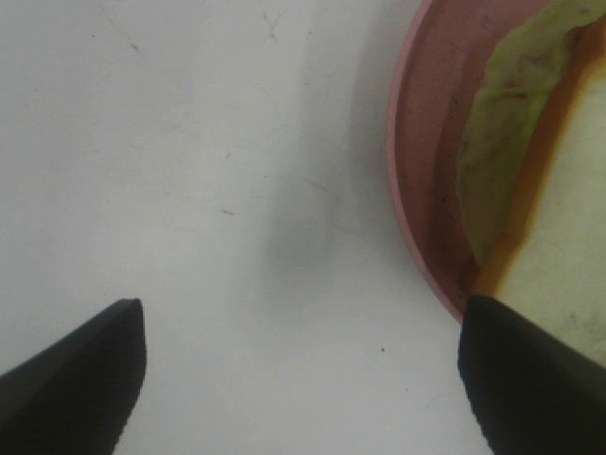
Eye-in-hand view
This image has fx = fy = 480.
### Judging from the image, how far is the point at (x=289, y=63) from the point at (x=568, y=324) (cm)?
15.3 centimetres

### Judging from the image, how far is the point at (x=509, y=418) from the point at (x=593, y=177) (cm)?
10.5 centimetres

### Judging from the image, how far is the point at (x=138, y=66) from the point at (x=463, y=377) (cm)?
17.9 centimetres

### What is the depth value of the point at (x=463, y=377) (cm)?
12.1 centimetres

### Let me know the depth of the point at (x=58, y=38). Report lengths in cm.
20.7 centimetres

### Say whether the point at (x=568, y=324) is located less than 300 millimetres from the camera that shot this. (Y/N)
Y

